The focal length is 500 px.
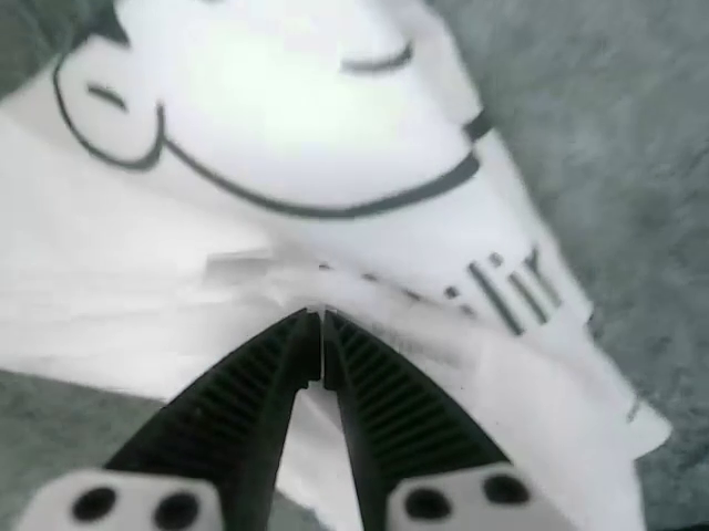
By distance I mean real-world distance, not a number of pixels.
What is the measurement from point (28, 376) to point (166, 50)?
0.466 feet

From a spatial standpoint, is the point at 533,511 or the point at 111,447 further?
the point at 111,447

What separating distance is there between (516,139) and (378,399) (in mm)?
67

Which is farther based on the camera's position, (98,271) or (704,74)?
(98,271)

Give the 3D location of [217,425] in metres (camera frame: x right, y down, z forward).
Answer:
(-0.024, 0.030, 0.092)

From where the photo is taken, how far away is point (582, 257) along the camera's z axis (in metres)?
0.131

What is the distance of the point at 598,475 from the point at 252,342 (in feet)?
0.350

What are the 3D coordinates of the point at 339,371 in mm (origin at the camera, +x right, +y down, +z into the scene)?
(-2, 25, 114)

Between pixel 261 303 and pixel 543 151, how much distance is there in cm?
8.3

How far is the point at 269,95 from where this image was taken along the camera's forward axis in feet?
0.291

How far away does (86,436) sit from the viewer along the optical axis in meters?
0.193

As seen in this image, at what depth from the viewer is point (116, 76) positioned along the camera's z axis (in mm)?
95

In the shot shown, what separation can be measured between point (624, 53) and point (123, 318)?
14.2cm

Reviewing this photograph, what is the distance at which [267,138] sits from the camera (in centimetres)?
9.2

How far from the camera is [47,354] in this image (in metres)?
0.151

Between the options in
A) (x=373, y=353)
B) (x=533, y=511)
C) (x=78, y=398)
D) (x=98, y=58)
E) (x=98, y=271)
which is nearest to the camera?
(x=533, y=511)

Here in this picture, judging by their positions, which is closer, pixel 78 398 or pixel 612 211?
pixel 612 211

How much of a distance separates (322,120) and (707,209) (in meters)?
0.097

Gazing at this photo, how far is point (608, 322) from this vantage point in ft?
0.464

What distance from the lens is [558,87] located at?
0.359 feet

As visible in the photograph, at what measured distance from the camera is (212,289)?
0.140m

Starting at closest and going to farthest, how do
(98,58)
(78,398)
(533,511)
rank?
(533,511) → (98,58) → (78,398)

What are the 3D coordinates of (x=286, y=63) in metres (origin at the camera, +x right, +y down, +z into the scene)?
(-0.011, -0.033, 0.086)
